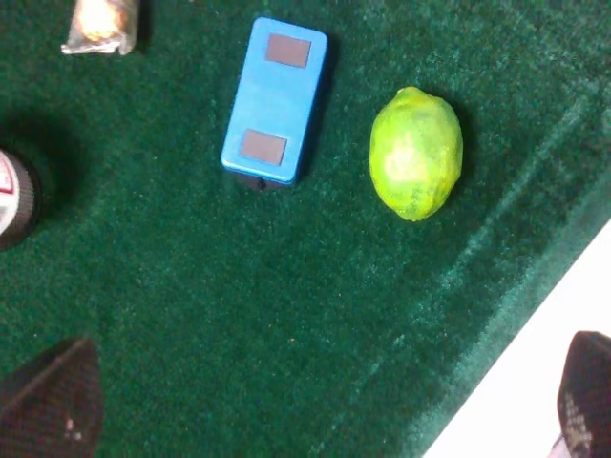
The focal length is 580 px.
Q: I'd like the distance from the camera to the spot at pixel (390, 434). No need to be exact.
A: approximately 17 in
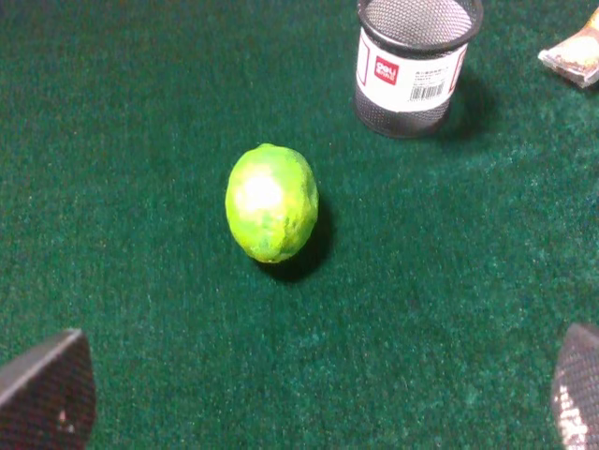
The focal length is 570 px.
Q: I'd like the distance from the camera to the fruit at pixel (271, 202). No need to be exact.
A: approximately 14 in
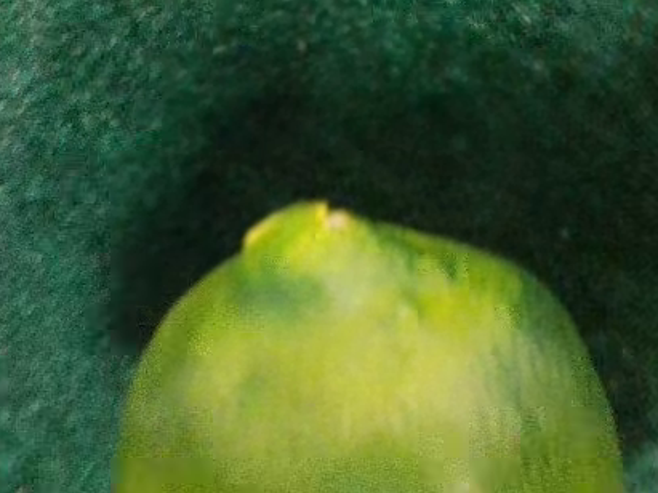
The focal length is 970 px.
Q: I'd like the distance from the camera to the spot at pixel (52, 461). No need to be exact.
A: approximately 6 in
